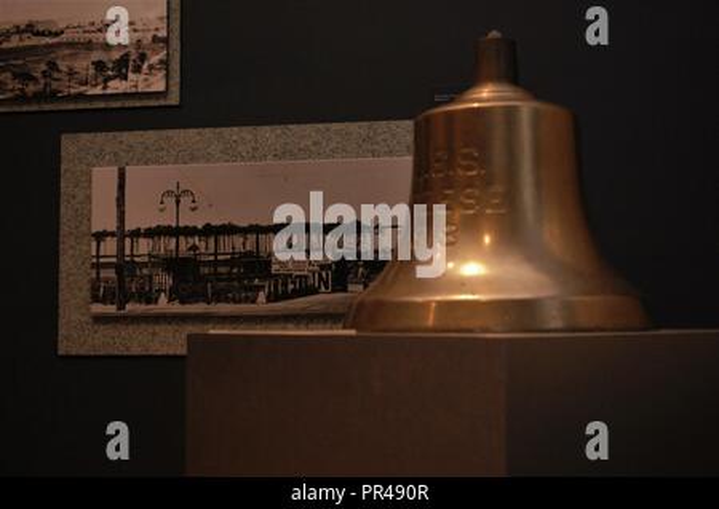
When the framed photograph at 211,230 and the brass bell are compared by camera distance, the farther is the framed photograph.
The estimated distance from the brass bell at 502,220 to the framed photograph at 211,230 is 2.4 feet.
